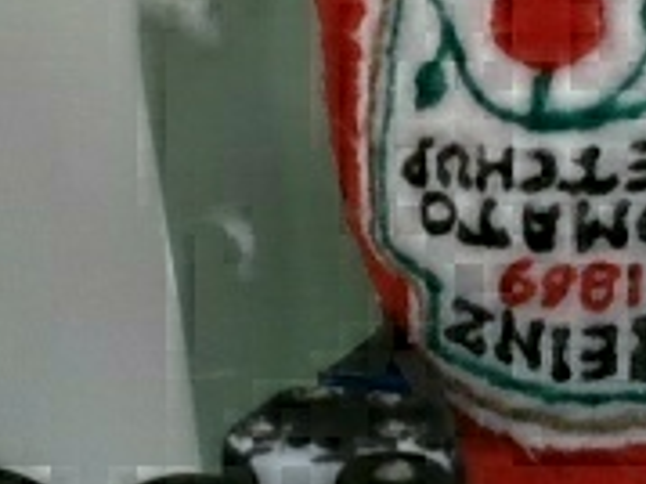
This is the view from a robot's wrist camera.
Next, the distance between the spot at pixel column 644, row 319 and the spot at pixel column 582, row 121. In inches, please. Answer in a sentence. I'd say 1.2 inches.
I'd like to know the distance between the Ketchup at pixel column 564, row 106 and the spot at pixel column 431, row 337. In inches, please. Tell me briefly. Somewhere around 1.5 inches.
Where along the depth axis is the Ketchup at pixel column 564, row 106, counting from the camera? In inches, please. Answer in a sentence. The camera is 6.0 inches from the Ketchup at pixel column 564, row 106.
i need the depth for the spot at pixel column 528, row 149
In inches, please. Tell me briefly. Looks like 6.1 inches.
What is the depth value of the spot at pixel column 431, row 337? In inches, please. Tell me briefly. Depth: 6.3 inches.
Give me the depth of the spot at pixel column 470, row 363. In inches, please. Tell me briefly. Maybe 6.3 inches.
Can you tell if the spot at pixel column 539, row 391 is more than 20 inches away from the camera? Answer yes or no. no
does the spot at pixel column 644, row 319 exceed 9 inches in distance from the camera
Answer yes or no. no
